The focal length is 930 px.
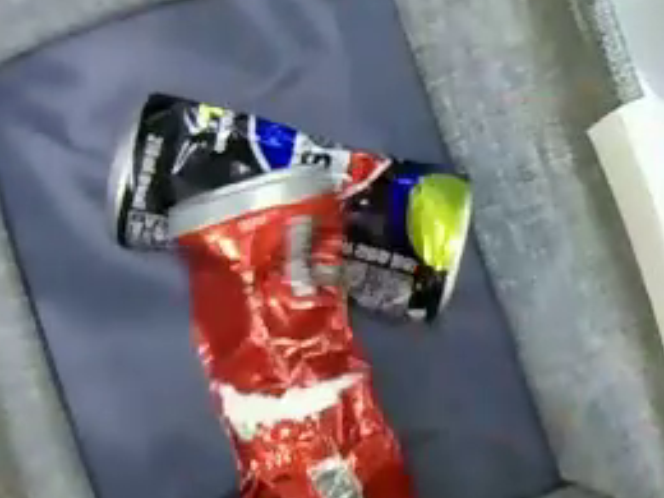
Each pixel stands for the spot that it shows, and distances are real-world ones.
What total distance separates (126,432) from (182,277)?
58mm

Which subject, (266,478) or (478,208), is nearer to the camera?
(266,478)

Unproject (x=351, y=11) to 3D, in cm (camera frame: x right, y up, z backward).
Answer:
(0.6, 8.8, -33.5)

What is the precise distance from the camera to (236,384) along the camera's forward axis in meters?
0.266

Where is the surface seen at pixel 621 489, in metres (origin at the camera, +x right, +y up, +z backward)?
(0.103, -0.085, -0.309)

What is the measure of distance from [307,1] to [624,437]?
0.195 metres

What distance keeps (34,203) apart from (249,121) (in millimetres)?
103

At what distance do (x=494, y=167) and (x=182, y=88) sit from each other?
0.377 ft

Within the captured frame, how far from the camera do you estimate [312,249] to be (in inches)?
10.38

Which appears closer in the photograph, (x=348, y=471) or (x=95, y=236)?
(x=348, y=471)

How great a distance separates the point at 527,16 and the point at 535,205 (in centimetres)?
6.6

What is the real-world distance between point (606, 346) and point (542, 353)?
0.92 inches

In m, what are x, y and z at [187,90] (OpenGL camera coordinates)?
(-0.052, 0.057, -0.330)

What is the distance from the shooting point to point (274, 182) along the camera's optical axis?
0.257 m

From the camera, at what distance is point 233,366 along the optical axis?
266mm

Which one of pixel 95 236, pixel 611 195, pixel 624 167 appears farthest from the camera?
pixel 95 236

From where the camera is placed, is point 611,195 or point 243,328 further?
point 611,195

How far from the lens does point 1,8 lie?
311 millimetres

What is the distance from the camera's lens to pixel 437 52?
1.075ft

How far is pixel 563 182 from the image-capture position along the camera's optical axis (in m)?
0.312

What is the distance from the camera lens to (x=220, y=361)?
269mm

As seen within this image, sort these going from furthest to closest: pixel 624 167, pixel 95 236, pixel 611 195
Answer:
pixel 95 236 → pixel 611 195 → pixel 624 167

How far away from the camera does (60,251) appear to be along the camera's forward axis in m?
0.323
